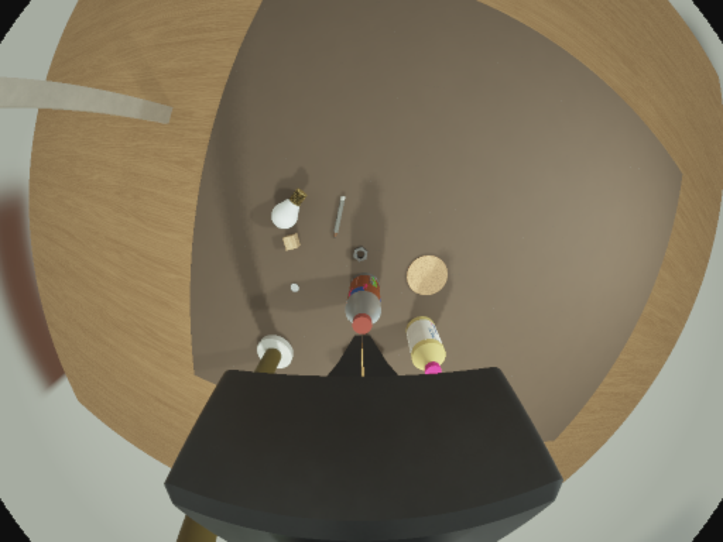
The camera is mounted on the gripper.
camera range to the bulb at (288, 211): 18.3 inches
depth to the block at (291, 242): 19.9 inches
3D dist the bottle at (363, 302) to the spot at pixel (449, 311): 9.5 inches
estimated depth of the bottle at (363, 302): 16.7 inches
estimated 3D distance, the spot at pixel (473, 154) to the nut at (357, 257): 12.3 inches
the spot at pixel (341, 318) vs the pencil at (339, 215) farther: the spot at pixel (341, 318)
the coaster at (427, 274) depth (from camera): 21.1 inches
